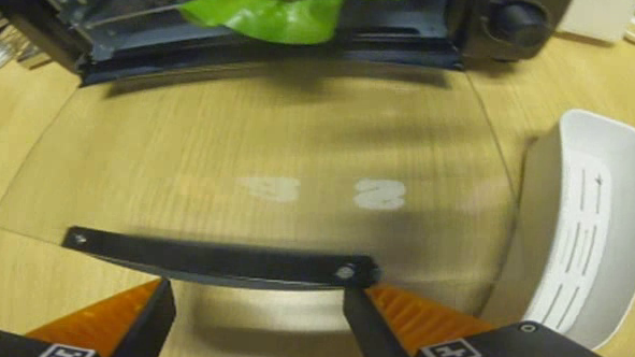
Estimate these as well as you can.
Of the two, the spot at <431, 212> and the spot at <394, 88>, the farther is the spot at <394, 88>.
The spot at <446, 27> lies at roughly 7.6 inches from the camera.
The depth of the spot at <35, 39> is 7.4 inches.
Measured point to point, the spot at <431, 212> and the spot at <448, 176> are 1.1 inches apart.
